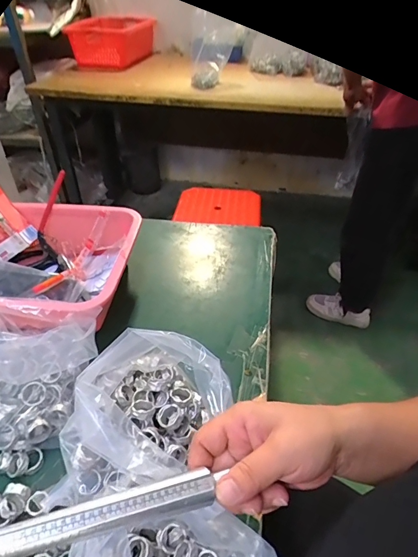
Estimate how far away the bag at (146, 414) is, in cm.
33.4
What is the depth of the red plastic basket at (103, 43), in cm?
149.8
